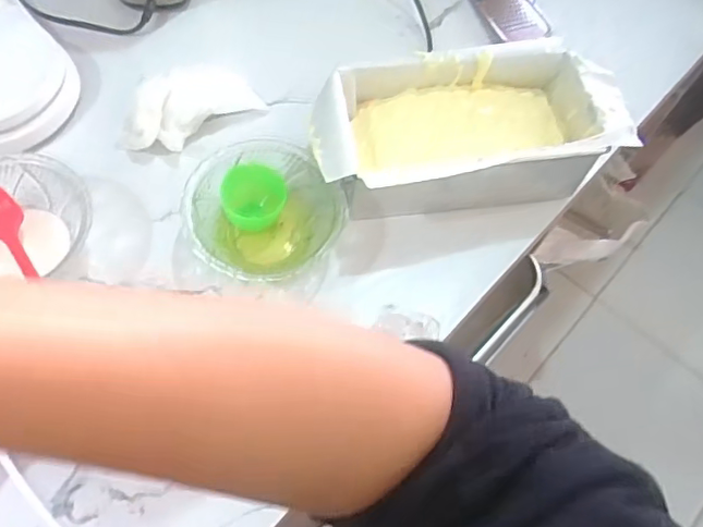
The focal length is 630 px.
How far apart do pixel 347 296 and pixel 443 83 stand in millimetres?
209

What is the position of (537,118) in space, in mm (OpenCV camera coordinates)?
(165, -129, 566)

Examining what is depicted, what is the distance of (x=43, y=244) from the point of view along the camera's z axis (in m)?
0.499

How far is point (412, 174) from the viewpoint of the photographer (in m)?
0.473

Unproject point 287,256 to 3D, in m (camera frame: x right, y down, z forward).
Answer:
(-0.054, -0.006, 0.523)

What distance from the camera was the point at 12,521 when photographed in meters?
0.387

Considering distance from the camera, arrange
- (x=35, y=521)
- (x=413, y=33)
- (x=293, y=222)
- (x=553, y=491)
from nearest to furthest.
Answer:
(x=553, y=491) < (x=35, y=521) < (x=293, y=222) < (x=413, y=33)

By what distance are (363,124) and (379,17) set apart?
178 mm

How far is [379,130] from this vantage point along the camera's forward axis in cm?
54.0

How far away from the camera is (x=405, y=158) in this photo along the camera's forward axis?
1.734ft

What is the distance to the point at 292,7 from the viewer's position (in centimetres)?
65.6

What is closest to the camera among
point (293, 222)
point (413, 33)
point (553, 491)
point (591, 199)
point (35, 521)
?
point (553, 491)

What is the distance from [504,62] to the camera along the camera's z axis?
0.549 m

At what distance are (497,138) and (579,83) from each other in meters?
0.083

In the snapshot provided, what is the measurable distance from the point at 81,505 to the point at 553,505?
0.349m

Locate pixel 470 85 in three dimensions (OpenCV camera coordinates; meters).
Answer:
(0.105, -0.158, 0.563)

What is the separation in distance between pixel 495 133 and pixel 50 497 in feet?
1.458

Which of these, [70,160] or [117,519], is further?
[70,160]

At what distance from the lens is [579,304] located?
5.000 ft

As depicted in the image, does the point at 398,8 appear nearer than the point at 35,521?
No

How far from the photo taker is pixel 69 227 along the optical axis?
1.627 ft

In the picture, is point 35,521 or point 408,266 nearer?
point 35,521

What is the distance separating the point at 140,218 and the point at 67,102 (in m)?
0.132
